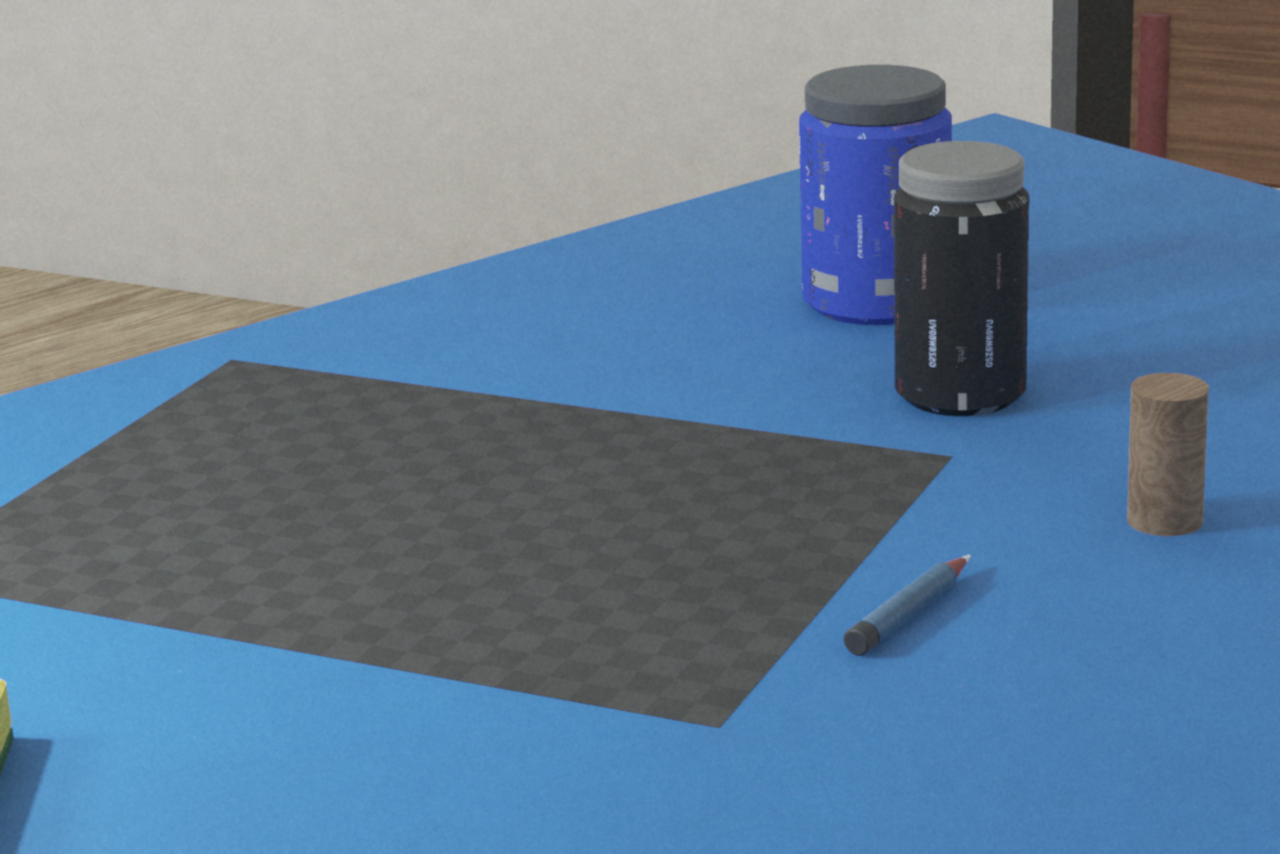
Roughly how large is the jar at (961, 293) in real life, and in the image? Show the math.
Physical span ~ 13.9 cm
Opposite edges: (961, 141), (961, 415)
Apparent span = 415 - 141 = 274 px
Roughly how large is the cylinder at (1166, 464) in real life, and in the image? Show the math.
Physical span ~ 7.4 cm
Opposite edges: (1164, 535), (1170, 373)
Apparent span = sqrt((1170 - 1164)**2 + (535 - 373)**2) = 162 px
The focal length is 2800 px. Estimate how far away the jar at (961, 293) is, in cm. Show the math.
Depth = focal length * physical span / apparent span = 2800 * 13.9 / 274 = 142.0 cm
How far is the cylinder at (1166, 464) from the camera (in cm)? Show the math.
Depth = focal length * physical span / apparent span = 2800 * 7.4 / 162 = 127.9 cm
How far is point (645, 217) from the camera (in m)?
1.75
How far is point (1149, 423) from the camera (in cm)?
127.1
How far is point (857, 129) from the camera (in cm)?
151.6
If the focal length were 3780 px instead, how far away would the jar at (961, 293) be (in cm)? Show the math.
Depth = focal length * physical span / apparent span = 3780 * 13.9 / 274 = 191.8 cm
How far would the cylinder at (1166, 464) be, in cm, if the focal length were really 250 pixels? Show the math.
Depth = focal length * physical span / apparent span = 250 * 7.4 / 162 = 11.4 cm
